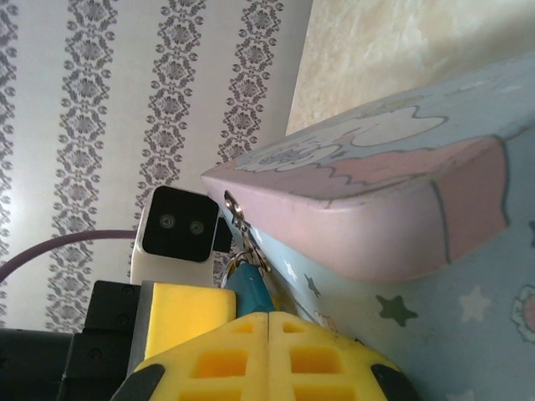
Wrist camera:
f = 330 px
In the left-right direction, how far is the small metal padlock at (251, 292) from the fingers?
0.6 centimetres to the left.
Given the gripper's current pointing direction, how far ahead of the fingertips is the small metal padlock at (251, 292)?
1.7 centimetres.
